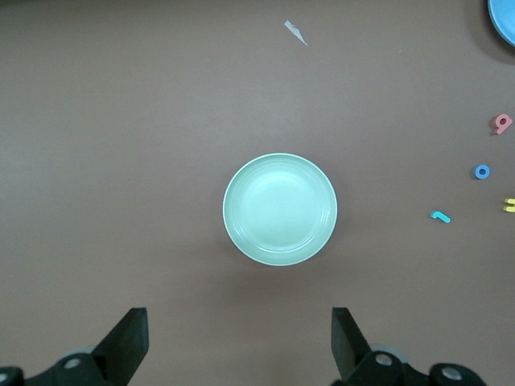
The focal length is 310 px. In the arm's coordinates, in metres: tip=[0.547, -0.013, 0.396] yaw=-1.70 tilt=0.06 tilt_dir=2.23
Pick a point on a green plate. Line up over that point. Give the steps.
Green plate: pixel (281, 209)
Where the gripper would land: (263, 202)
Gap right in the image ≈ 0.031 m
Gap up in the image ≈ -0.013 m
Image right, in the arm's axes = (cos(yaw), sin(yaw)) = (cos(-1.70), sin(-1.70)) = (-0.129, -0.992)
Image up, in the arm's axes = (-sin(yaw), cos(yaw)) = (0.992, -0.129)
Move = gap right × image right + gap up × image up = 0.031 × (-0.129, -0.992) + (-0.013) × (0.992, -0.129) = (-0.017, -0.029) m
New position = tip + move = (0.547, -0.013) + (-0.017, -0.029) = (0.530, -0.042) m
Distance to move = √((-0.017)² + (-0.029)²) = 0.034 m
Lined up to begin with (within 0.02 m)? 0.034 ≥ 0.02, so no
